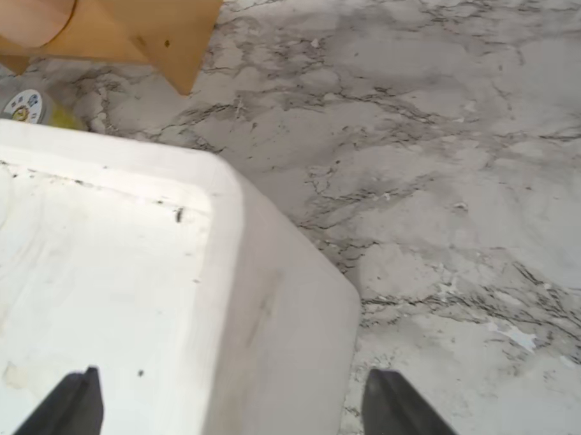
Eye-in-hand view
Between the spot at pixel [432, 17] and the spot at pixel [110, 212], the one that comes first in depth is the spot at pixel [110, 212].
The spot at pixel [386, 402] and the spot at pixel [27, 319] differ in depth, and the closer of them is the spot at pixel [386, 402].
The estimated depth of the spot at pixel [62, 8] from the camera is 47 centimetres.
